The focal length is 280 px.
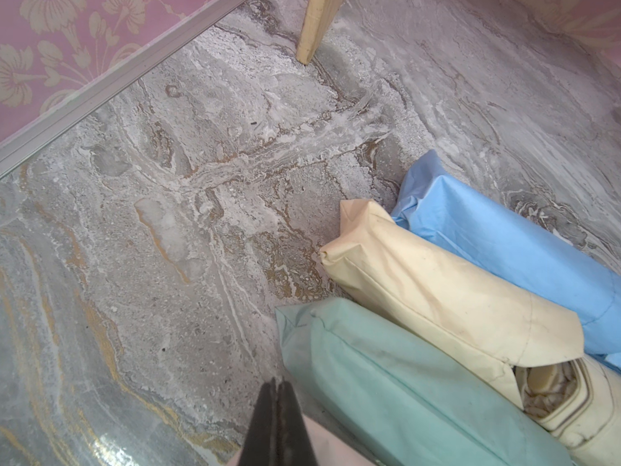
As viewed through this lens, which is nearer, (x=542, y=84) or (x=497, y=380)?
(x=497, y=380)

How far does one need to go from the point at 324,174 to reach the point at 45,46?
0.823 feet

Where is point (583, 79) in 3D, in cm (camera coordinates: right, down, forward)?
(33.6, -17.9, 39.7)

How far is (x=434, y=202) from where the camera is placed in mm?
201

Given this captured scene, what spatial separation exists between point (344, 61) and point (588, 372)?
0.974 ft

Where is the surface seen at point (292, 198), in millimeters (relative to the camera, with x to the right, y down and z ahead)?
(-16, -26, 226)

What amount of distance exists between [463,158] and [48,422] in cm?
36.7

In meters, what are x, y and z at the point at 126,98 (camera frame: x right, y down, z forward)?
(-0.150, -0.102, 0.214)

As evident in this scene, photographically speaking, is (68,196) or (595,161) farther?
(595,161)

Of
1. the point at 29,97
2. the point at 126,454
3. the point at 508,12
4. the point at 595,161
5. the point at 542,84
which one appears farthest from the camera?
the point at 508,12

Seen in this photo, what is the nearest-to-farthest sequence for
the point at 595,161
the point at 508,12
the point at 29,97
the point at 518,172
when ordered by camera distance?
the point at 29,97
the point at 518,172
the point at 595,161
the point at 508,12

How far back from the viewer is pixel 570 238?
29.4 cm

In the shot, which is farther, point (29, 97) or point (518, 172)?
point (518, 172)

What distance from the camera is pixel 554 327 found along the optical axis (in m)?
0.187

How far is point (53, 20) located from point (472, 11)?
463 millimetres

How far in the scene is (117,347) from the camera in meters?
0.158

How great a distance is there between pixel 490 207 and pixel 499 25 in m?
0.329

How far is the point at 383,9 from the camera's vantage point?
344 millimetres

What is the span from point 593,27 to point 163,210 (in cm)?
60.9

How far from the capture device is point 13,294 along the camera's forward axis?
150mm

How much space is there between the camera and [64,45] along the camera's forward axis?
0.728 feet

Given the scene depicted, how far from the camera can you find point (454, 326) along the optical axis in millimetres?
179

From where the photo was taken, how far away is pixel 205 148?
0.219 m
